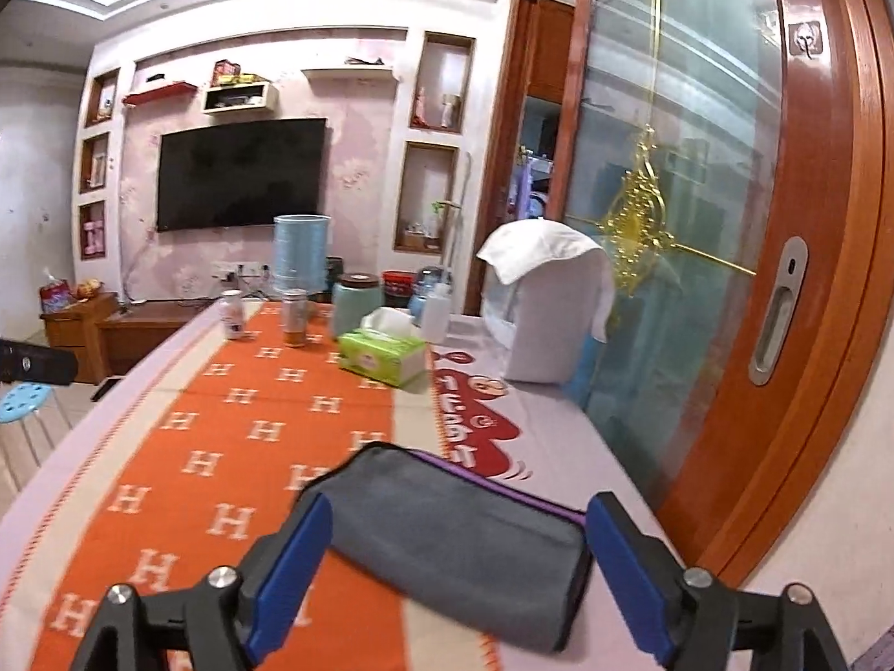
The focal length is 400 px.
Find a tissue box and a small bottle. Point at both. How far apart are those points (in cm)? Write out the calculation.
Tissue box: at (379, 356), depth ~ 65.6 cm
Small bottle: at (437, 307), depth ~ 84.5 cm
Difference in the image plane ~ 15.1 cm
Depth difference = 84.5 - 65.6 = 18.9 cm
Straight-line distance = sqrt(difference in the image plane**2 + depth difference**2) = sqrt(15.1**2 + 18.9**2) = 24.2 cm
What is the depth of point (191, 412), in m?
0.509
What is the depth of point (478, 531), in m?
0.401
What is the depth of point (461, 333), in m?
0.955
